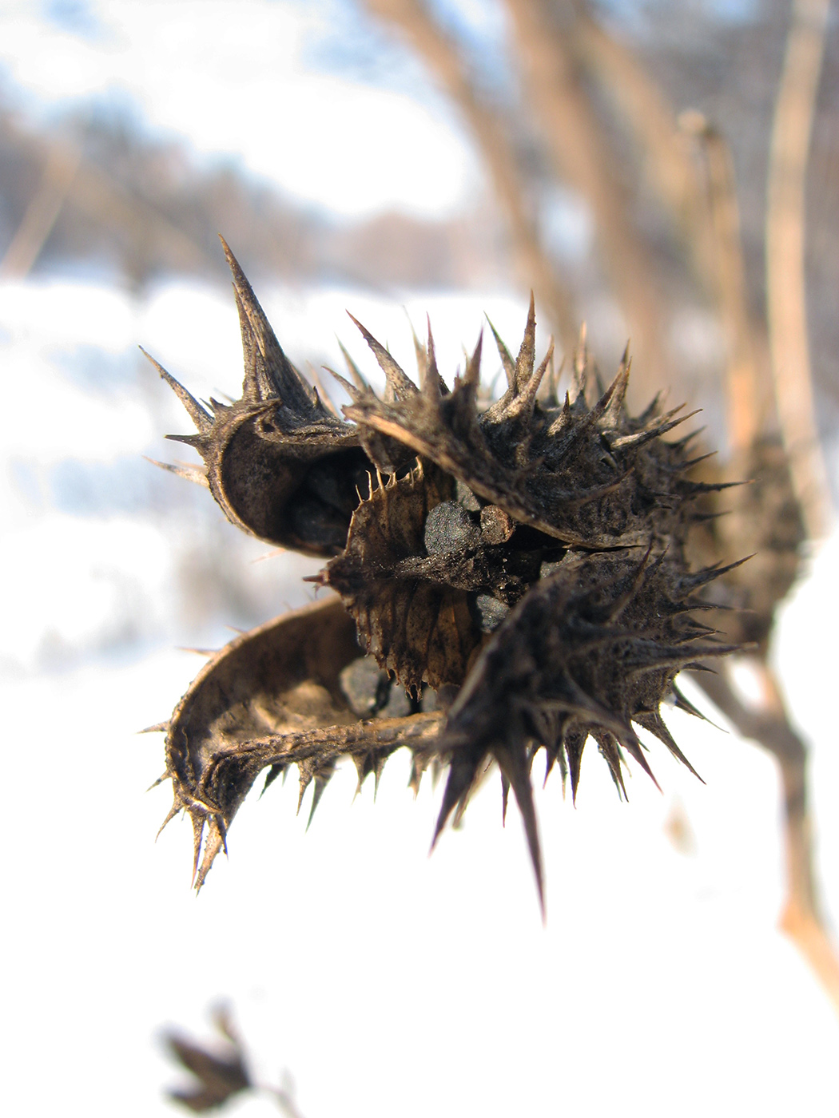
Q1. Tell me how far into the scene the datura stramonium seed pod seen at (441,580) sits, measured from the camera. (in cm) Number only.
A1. 5.9

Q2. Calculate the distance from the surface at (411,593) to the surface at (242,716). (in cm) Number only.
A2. 1.8

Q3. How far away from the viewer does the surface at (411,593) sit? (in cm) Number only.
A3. 6.0

